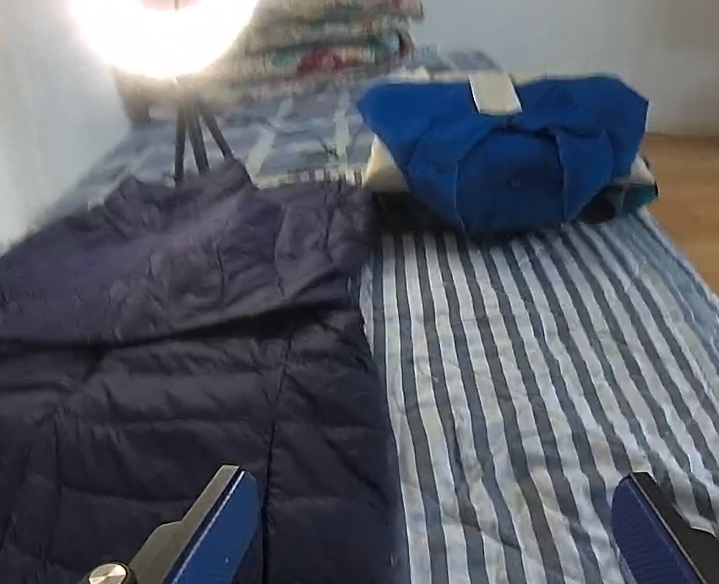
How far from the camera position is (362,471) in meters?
0.295

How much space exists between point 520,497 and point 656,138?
71.11 inches

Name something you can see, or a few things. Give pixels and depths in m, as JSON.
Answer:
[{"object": "striped bed", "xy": [554, 386], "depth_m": 0.347}]

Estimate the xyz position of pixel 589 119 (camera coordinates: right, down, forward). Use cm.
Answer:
(23.5, -18.6, 48.7)

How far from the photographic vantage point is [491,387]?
0.357 metres

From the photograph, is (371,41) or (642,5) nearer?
(371,41)

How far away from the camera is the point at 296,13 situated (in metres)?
1.112

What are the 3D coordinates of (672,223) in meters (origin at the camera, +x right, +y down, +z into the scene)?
(0.768, -0.183, 1.113)

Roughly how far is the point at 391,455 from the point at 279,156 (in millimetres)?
666

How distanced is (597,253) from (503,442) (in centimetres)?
25.4

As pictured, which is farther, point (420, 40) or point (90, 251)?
point (420, 40)

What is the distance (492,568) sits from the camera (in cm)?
24.7

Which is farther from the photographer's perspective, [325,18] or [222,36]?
[325,18]

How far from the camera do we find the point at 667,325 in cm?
37.8

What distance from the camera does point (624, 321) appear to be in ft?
1.286

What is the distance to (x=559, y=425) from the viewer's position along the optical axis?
31.8 cm

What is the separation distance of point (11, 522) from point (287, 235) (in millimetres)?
370

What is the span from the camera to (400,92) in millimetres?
591
